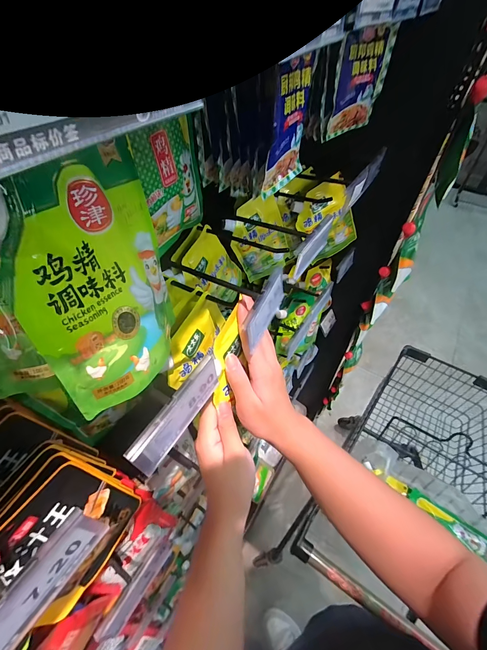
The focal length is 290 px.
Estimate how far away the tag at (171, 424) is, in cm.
24.9
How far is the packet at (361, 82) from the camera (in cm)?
46.2
